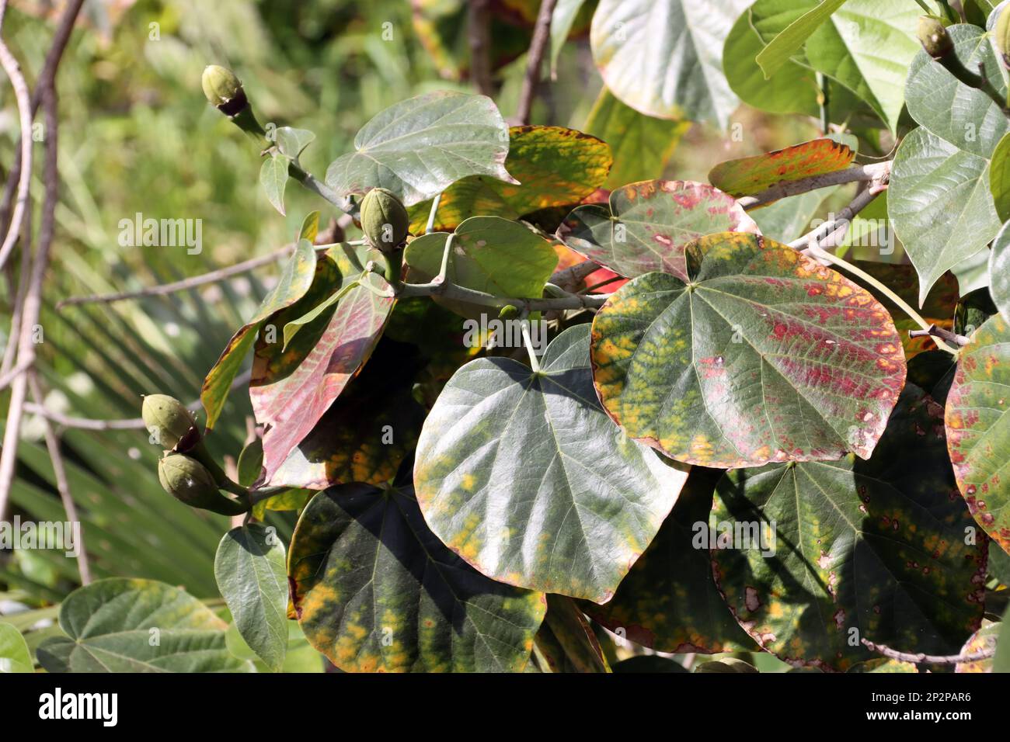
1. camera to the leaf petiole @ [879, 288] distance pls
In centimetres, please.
49.2 cm.
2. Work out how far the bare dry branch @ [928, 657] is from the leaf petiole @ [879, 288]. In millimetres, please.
136 mm.
